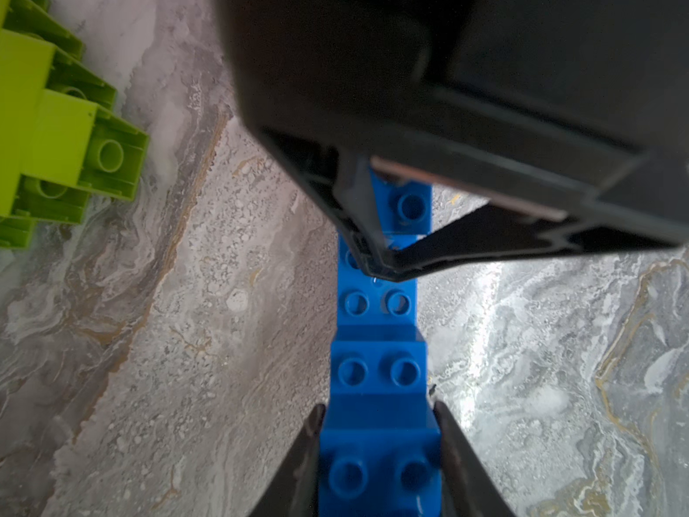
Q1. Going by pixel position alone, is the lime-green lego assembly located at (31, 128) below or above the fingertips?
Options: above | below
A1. above

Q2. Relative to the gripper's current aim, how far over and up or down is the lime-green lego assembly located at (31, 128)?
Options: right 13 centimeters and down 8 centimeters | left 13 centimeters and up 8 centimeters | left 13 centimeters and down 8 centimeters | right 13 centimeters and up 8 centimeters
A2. left 13 centimeters and up 8 centimeters

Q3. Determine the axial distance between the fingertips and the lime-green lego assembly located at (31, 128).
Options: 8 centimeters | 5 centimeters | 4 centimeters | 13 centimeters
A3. 5 centimeters

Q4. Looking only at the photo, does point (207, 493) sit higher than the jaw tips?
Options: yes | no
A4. no

